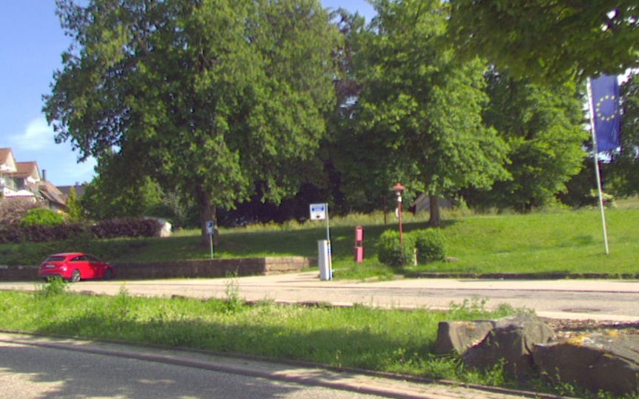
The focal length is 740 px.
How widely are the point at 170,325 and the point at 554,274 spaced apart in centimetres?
2042

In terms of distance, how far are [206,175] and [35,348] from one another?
978 inches

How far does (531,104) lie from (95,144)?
3229cm

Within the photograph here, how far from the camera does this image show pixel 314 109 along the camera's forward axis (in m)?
38.5

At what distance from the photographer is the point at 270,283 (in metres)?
31.2

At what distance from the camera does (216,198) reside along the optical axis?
36.0 m

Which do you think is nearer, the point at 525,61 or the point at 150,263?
the point at 525,61

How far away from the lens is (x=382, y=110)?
146 ft

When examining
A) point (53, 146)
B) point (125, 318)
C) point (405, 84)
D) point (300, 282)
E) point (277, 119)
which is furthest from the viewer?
point (53, 146)

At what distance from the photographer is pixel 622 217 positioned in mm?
43456

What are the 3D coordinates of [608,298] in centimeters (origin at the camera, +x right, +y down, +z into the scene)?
(758, 253, 1987)

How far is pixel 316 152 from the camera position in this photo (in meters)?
39.1

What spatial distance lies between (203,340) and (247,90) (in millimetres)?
27874

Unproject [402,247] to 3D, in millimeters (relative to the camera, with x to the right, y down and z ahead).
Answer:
(3525, 2021, 32101)

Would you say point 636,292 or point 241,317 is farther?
point 636,292

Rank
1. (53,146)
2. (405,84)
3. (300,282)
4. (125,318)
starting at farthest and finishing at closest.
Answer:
(53,146) > (405,84) > (300,282) > (125,318)

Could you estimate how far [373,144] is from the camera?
3843cm

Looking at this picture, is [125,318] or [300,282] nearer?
[125,318]

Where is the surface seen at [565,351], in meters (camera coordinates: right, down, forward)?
(2.14, 1.30, 6.57)

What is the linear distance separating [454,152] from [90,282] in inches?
784

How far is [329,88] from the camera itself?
129ft

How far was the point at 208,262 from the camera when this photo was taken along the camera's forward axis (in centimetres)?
3824

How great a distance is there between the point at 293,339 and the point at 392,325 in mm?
1468
